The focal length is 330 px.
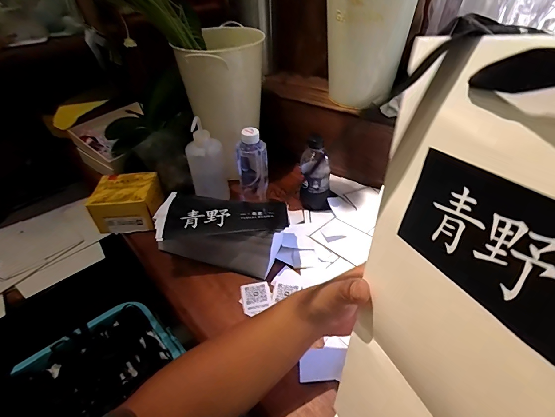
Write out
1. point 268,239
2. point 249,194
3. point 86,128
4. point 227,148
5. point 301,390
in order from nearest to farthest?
1. point 301,390
2. point 268,239
3. point 249,194
4. point 227,148
5. point 86,128

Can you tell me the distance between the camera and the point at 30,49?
84.3cm

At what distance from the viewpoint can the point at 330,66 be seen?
2.264ft

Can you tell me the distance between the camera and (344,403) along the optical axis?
1.025 feet

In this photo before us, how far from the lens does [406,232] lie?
0.820ft

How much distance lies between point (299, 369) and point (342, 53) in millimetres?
569

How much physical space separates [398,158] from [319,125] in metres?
0.507

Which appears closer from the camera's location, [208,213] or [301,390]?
[301,390]

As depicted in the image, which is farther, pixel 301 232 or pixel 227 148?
pixel 227 148

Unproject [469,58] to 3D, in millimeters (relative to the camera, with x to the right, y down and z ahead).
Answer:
(118, -92, 203)

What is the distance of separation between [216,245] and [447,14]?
70.3cm

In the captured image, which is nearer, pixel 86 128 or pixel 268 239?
pixel 268 239

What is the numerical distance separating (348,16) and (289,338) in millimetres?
552

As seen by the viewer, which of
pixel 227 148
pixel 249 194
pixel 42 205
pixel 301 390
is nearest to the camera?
pixel 301 390

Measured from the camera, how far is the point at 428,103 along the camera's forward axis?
9.20 inches

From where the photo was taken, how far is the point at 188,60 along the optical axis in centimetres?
57.6

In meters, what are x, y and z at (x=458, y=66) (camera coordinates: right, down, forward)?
(0.115, -0.090, 0.210)

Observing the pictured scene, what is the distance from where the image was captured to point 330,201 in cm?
68.7

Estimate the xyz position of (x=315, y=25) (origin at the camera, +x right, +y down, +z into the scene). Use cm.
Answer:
(9.9, -47.2, 85.0)

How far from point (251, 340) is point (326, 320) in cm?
9.1

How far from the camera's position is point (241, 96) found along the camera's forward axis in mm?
669

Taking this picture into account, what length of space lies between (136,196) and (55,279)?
1.520 feet

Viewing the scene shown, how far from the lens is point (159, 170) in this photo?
69.0cm
